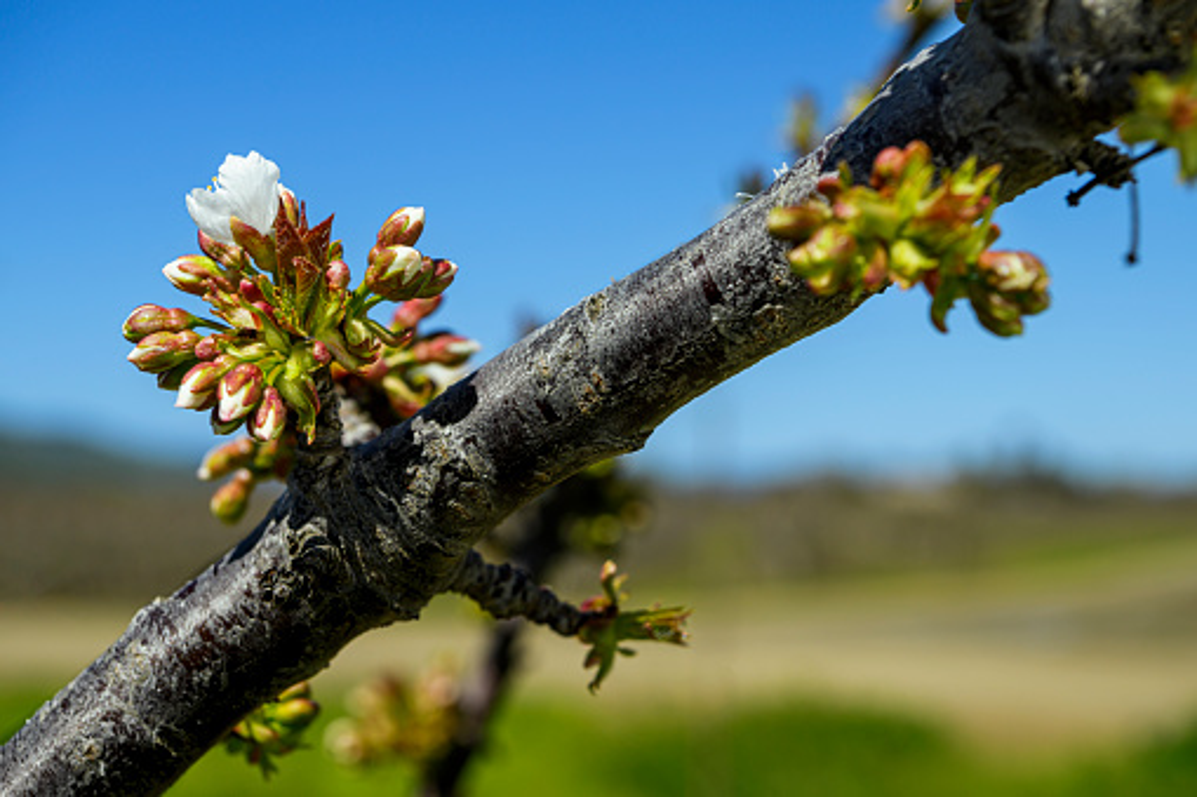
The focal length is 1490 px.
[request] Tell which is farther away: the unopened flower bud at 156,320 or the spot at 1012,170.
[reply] the unopened flower bud at 156,320
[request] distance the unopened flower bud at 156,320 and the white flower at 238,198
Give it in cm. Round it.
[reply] 3 centimetres
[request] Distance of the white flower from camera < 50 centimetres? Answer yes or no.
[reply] yes
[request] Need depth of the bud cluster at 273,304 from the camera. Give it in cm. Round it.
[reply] 25 centimetres
